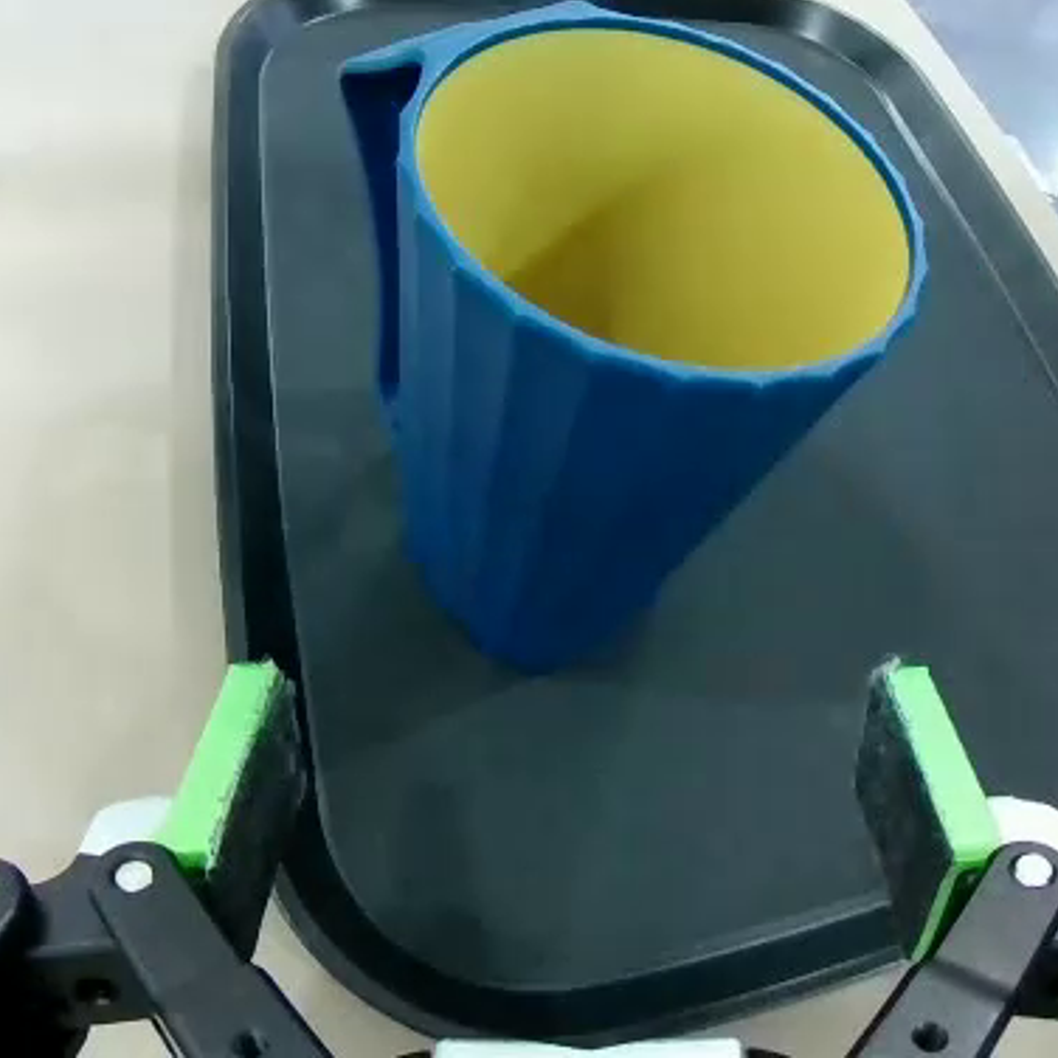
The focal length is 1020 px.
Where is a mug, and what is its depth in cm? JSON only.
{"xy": [628, 355], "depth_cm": 12.6}
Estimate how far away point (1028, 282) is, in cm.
32.6
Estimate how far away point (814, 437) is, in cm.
27.3
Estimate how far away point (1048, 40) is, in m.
2.459
